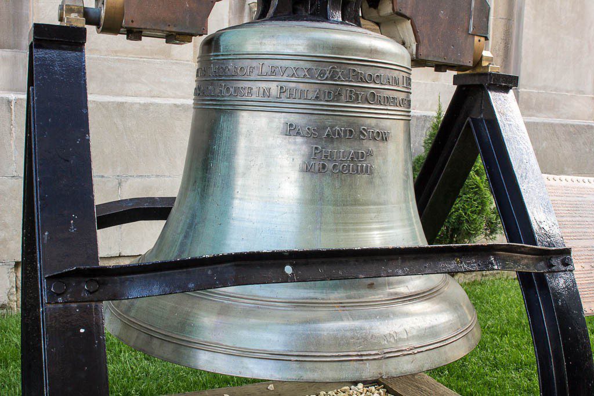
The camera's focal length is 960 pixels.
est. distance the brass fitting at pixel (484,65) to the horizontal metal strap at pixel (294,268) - 4.3 feet.
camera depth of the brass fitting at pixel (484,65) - 11.5 feet.
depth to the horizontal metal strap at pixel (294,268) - 8.5 feet.
